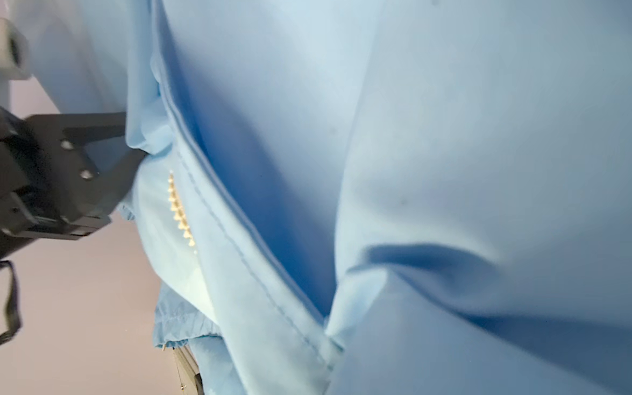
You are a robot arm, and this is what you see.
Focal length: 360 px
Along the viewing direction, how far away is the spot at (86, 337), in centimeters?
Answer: 69.0 centimeters, roughly.
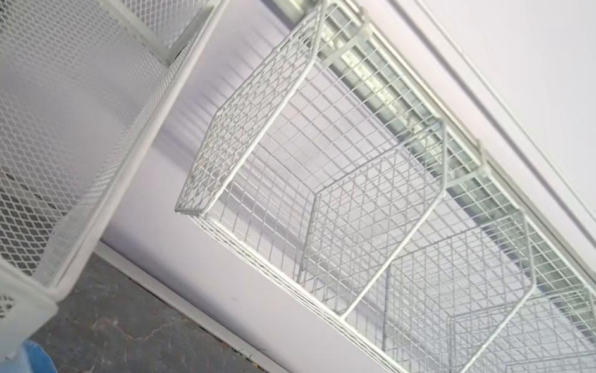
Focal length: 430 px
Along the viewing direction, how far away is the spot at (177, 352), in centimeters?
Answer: 52.0 centimeters, roughly.
